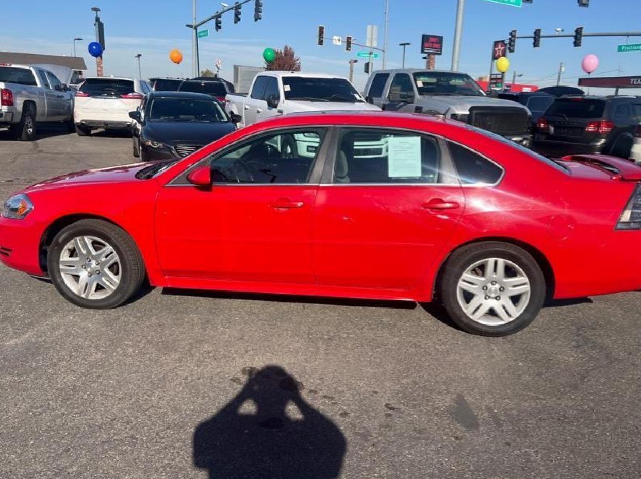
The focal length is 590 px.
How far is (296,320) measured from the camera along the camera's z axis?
4423 mm

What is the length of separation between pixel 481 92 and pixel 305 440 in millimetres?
10951

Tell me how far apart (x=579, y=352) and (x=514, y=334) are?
453 millimetres

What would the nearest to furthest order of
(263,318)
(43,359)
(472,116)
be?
(43,359)
(263,318)
(472,116)

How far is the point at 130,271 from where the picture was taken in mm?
4424

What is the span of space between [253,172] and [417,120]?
128cm

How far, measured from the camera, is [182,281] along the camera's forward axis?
444 cm

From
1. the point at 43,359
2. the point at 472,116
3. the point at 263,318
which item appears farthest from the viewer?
the point at 472,116

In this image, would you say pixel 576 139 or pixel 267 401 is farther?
pixel 576 139

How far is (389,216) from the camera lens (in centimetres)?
406

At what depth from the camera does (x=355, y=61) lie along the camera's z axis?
2043 inches

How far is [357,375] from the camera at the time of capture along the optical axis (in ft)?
12.0

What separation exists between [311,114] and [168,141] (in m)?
5.22

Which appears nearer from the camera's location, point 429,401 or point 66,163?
point 429,401

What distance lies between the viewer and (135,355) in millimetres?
3855

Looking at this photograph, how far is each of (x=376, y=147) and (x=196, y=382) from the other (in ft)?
6.67

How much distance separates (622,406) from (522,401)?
0.57 metres

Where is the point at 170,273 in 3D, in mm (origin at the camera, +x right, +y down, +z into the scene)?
(-1126, 257, 4428)

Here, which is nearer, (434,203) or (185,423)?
(185,423)

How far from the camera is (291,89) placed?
11.0m

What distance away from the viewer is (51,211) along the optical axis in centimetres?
445

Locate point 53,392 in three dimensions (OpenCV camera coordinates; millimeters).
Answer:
(-1520, 871, 3390)

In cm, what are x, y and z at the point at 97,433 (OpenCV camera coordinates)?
(-113, 99, 302)
